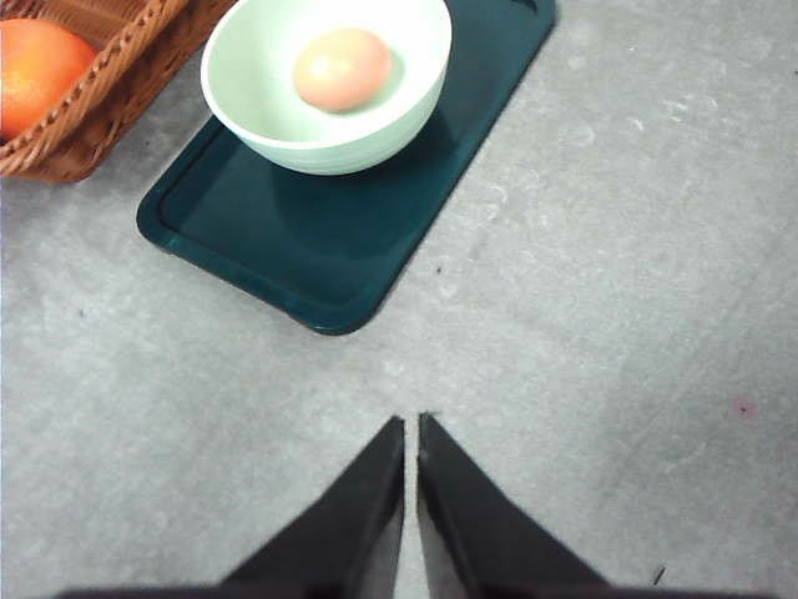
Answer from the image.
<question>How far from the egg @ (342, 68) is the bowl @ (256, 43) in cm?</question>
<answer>5.4 cm</answer>
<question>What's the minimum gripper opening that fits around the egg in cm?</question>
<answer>5.6 cm</answer>
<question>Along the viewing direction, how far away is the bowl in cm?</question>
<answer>33.0 cm</answer>
